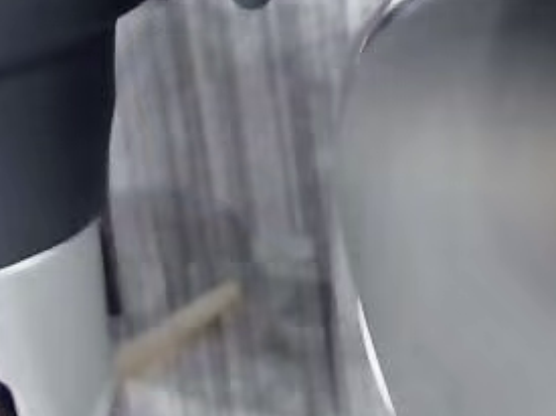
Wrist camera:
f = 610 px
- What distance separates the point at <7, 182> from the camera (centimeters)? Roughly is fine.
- I'd say 6 centimeters.
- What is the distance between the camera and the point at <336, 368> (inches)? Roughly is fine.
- Approximately 28 inches.
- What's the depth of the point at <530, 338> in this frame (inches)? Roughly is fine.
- The depth is 6 inches.
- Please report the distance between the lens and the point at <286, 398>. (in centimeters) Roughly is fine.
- It's 73 centimeters away.
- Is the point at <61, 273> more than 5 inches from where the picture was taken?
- no
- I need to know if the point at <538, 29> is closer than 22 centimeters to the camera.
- yes
